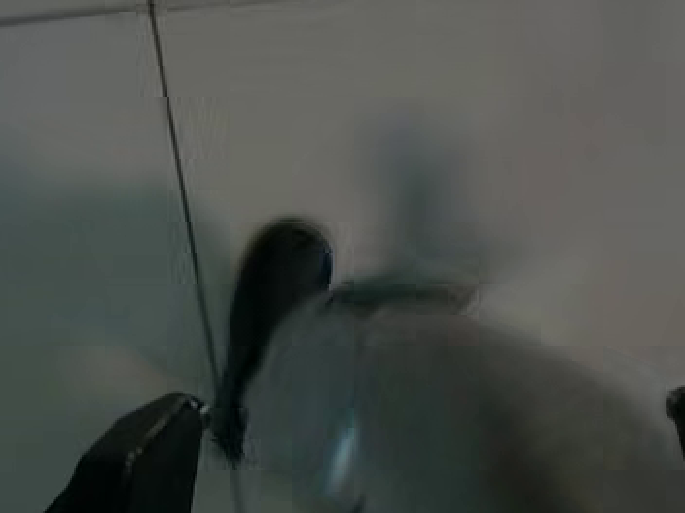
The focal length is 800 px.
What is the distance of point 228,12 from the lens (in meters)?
0.56

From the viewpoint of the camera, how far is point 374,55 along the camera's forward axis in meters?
0.58

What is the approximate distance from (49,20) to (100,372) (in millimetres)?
241

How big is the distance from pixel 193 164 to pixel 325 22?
137 mm

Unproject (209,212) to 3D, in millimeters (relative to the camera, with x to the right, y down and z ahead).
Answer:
(-94, -31, 572)

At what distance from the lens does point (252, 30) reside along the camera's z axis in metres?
0.56

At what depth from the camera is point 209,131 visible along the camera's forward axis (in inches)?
22.26

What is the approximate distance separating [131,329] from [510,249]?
29.6 centimetres

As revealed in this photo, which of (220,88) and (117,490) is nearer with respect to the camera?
(117,490)

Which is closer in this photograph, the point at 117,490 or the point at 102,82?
the point at 117,490

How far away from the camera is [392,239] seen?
1.968 ft

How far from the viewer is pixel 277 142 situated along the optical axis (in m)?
0.58

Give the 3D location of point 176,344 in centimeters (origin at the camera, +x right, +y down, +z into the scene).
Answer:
(-12.0, 6.5, 57.7)

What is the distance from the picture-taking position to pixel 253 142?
0.57 m

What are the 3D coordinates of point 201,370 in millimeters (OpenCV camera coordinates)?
(-103, 84, 581)

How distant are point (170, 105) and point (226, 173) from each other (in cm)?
6.0

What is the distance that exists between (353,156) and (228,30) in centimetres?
12.3

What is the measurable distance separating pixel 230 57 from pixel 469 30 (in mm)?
177

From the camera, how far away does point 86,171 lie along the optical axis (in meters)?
0.55

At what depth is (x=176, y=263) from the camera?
1.869 ft
